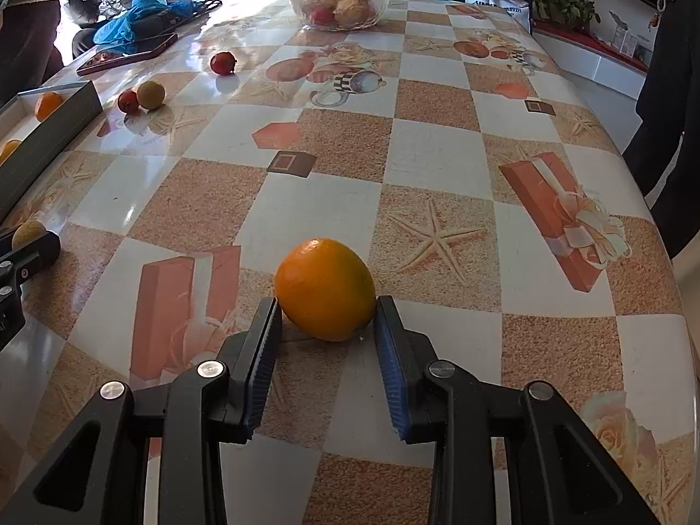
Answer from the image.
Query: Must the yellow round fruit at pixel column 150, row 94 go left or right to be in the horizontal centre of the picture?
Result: Right.
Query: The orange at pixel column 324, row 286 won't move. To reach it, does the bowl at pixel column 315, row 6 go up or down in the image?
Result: Down.
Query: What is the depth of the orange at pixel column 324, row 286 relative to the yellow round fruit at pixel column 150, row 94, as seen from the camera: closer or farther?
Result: Closer.
